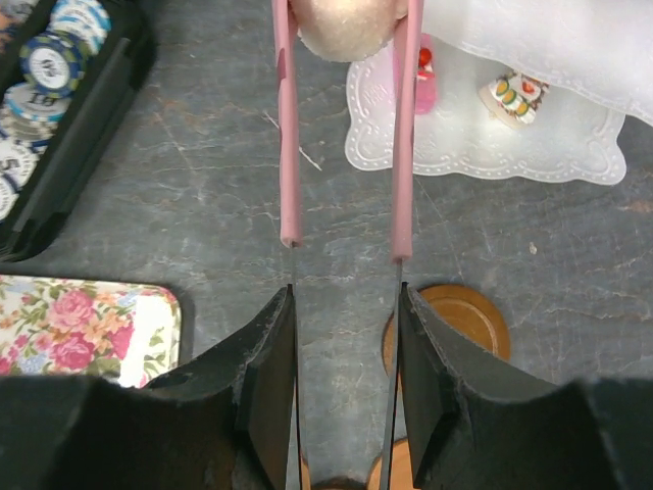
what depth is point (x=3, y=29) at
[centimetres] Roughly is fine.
Roughly 31 centimetres from the viewpoint.
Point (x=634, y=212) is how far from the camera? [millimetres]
I'd estimate 390 millimetres.
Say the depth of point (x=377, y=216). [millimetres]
Looks like 379 millimetres.
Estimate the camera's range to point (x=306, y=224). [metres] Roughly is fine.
About 0.38 metres from the camera.
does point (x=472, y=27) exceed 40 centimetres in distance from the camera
no
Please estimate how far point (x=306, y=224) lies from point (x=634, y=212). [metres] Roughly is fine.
It's about 0.30 metres.
